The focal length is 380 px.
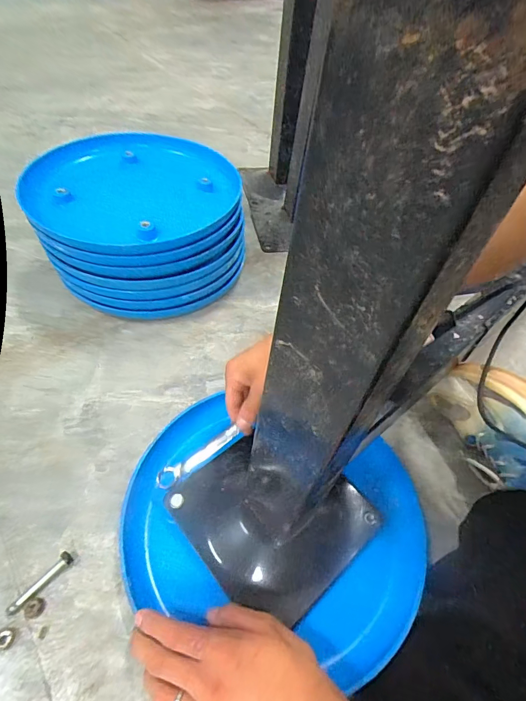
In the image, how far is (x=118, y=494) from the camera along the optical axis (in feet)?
1.33

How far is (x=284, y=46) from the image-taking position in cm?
65.3

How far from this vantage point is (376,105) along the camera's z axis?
0.10 metres

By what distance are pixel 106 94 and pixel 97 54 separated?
33.3cm

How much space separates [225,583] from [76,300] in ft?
1.46

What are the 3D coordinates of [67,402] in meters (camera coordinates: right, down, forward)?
(-0.241, 0.065, 0.472)

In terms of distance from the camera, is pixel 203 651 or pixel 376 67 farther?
pixel 203 651

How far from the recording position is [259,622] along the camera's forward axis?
0.30m

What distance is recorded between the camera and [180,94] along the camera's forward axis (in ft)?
3.78

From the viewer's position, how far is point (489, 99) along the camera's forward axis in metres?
0.09

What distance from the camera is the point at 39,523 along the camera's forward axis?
38.4cm

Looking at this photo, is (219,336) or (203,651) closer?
(203,651)

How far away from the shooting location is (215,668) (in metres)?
0.28

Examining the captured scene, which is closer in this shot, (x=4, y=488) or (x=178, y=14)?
(x=4, y=488)

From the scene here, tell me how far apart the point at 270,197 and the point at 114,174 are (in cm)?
32.8

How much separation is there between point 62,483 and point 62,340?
209 millimetres

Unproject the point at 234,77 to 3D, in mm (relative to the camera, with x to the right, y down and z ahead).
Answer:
(-95, -917, 1286)

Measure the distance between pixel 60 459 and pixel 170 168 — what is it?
460 millimetres

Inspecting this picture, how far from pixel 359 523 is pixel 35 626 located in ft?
1.01

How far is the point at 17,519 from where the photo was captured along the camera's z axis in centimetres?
38.4

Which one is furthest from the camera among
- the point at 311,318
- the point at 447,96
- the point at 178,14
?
the point at 178,14

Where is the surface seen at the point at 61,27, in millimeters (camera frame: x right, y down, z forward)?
(-648, -1038, 1230)

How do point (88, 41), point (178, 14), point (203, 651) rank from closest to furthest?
1. point (203, 651)
2. point (88, 41)
3. point (178, 14)
